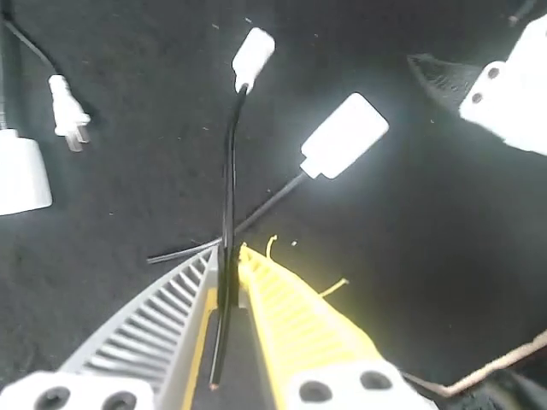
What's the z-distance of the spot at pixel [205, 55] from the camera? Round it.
11 inches.

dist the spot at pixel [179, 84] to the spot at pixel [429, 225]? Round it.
8 inches.

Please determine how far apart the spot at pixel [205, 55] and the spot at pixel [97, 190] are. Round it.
5 inches.

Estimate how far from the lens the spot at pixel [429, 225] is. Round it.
10 inches.

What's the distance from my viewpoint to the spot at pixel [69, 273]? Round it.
11 inches.

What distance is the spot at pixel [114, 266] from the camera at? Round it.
11 inches.

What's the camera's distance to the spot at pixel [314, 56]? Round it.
10 inches.

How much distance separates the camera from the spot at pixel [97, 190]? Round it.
11 inches.

